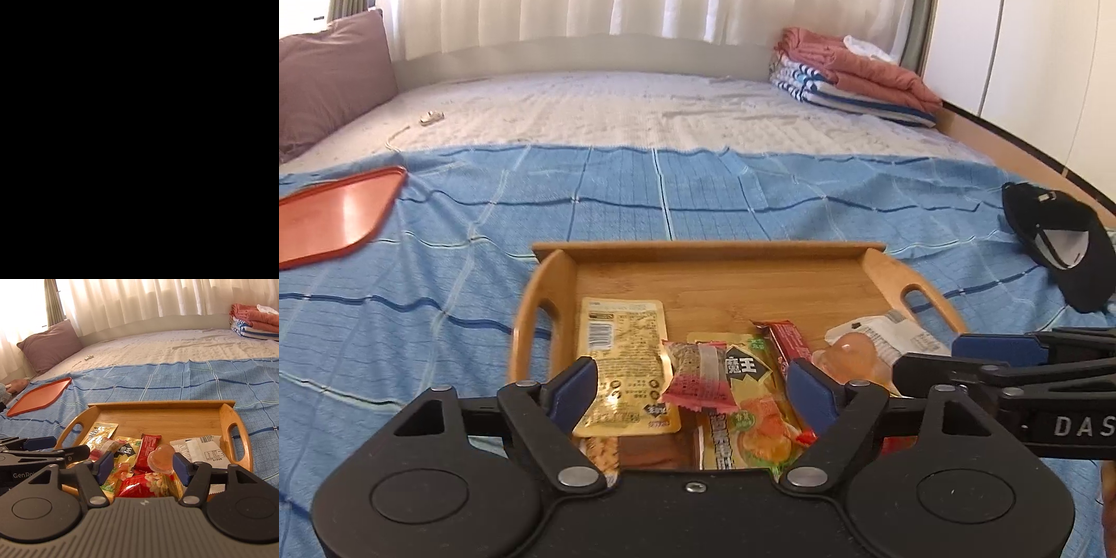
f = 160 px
### Distance from camera: which is greater, the point at column 42, row 305 or the point at column 213, row 336?
It would be the point at column 42, row 305.

### What's the distance from my viewpoint to the wooden tray at column 239, row 427?
The camera is 24.4 cm from the wooden tray at column 239, row 427.

### Which would the camera see as farther away: the mauve pillow at column 50, row 343 or the peach jelly cup at column 162, row 457?
the mauve pillow

